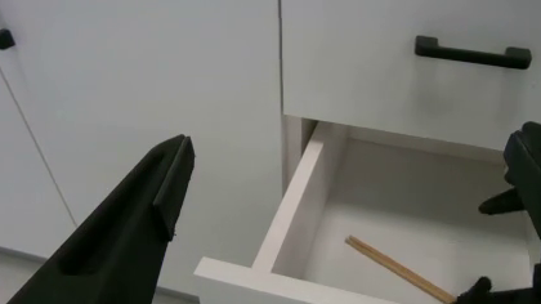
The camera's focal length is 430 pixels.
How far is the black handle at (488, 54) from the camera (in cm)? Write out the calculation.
True span ≈ 10.2 cm
Edges: (414, 45), (531, 60)
Apparent span = √((531 - 414)² + (60 - 45)²) = 118 px
Depth = focal length · true span / apparent span = 430 · 10.2 / 118 = 37.2 cm
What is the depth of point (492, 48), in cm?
38.8
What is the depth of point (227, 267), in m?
0.331
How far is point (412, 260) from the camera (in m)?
0.552
